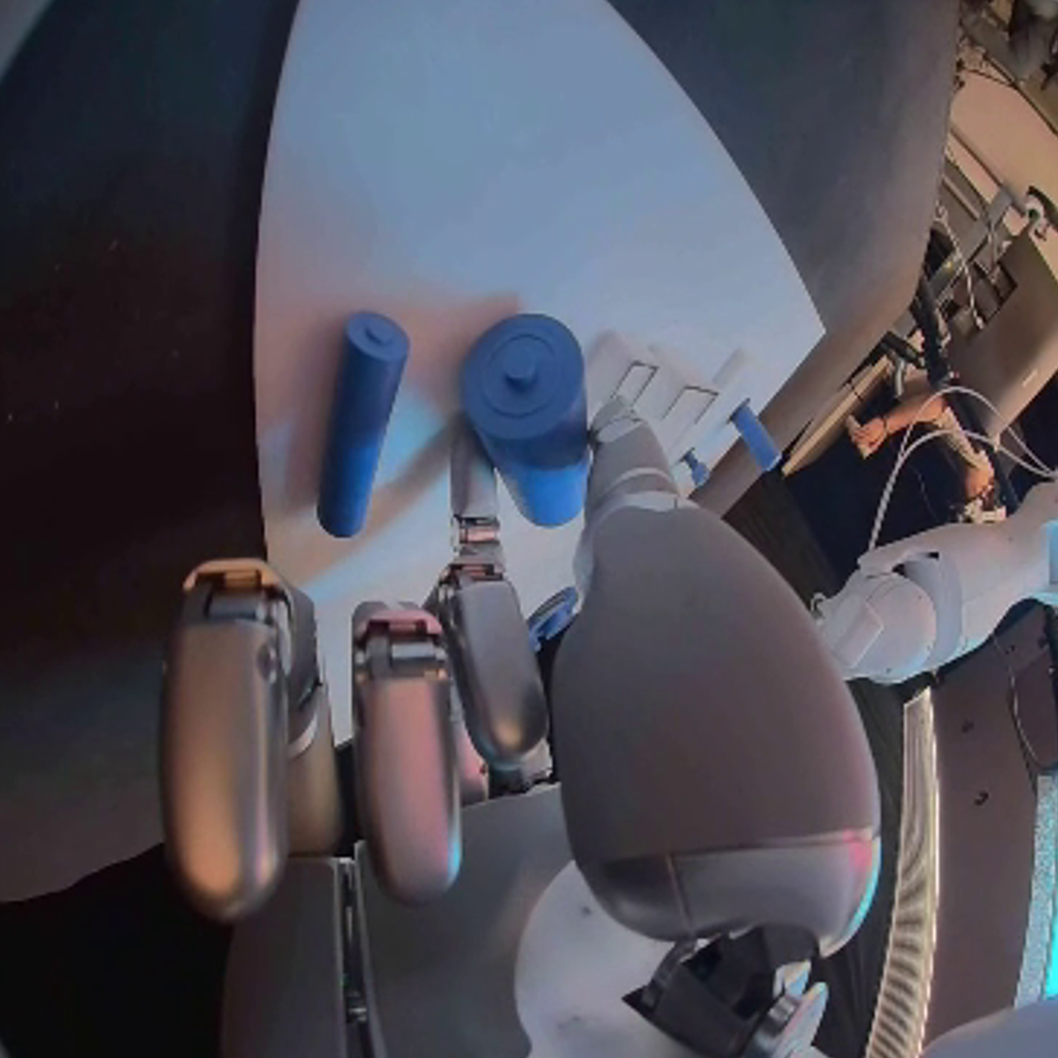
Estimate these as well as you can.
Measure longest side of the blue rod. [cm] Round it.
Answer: 5
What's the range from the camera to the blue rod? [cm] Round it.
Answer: 8
